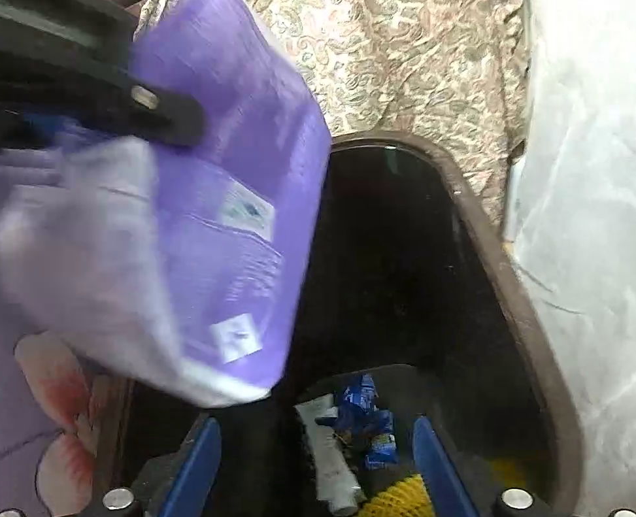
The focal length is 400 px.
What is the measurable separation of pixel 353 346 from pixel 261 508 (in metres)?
0.207

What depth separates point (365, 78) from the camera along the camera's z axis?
521 millimetres

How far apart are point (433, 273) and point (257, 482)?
23.4 centimetres

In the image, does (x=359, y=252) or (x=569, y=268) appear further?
(x=359, y=252)

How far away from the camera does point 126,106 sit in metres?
0.100

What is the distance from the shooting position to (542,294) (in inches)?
12.35

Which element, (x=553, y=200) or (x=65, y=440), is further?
(x=553, y=200)

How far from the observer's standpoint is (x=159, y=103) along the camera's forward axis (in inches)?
4.38

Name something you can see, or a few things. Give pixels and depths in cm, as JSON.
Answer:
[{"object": "blue wrapper", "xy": [364, 416], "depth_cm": 41.7}, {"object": "white tube", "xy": [333, 465], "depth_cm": 37.6}, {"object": "bin", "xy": [519, 302], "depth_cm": 15.7}]

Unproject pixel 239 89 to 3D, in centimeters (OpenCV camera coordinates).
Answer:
(-3.1, -6.9, 15.0)

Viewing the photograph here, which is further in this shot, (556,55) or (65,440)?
(556,55)

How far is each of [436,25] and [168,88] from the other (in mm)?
495

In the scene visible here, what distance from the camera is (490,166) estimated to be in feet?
1.959

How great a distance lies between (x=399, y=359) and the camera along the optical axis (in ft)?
1.445

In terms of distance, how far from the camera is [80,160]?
0.316 ft

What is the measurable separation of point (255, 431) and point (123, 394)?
198 mm

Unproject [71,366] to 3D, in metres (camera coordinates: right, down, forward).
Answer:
(-0.154, 0.062, 0.210)

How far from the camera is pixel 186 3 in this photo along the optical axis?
5.09 inches
